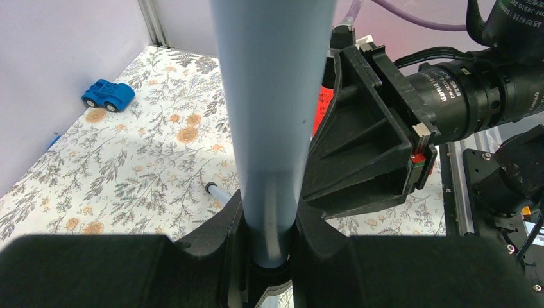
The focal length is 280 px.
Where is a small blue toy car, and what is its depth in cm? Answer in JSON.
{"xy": [110, 95], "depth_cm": 54.6}
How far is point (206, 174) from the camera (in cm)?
48.0
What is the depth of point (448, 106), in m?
0.181
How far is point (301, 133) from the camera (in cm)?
6.7
